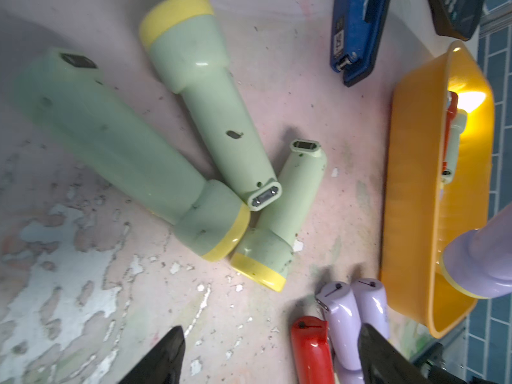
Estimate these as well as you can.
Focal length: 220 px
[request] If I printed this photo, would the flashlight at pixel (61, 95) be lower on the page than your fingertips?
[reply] no
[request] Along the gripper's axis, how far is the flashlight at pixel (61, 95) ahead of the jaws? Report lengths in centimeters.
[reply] 4.0 cm
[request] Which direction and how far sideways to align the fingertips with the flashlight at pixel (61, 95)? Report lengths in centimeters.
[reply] left by 8.9 cm
